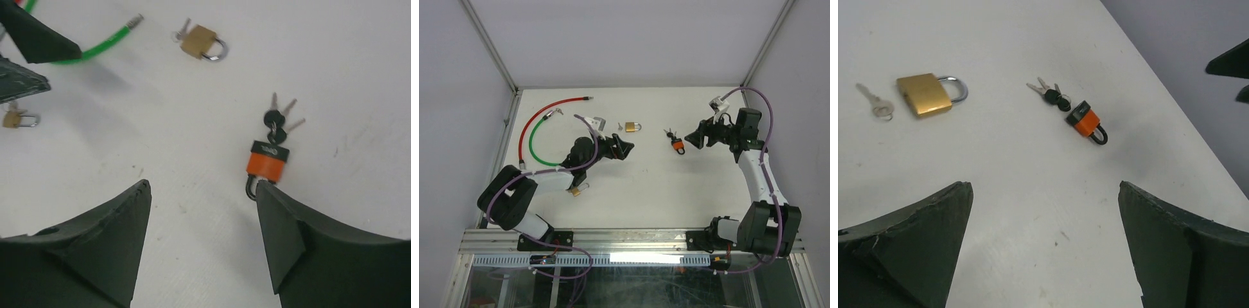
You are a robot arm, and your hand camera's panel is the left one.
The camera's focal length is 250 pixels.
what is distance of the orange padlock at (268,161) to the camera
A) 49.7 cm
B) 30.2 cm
B)
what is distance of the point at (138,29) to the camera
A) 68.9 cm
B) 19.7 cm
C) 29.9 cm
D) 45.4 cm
D)
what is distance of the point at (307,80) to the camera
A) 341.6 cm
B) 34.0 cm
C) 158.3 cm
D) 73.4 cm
B)
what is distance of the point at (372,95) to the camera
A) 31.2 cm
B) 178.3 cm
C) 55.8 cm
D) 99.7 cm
A)
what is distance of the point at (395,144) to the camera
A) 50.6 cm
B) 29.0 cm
B)
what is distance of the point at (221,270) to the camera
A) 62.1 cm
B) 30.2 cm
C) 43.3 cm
B)
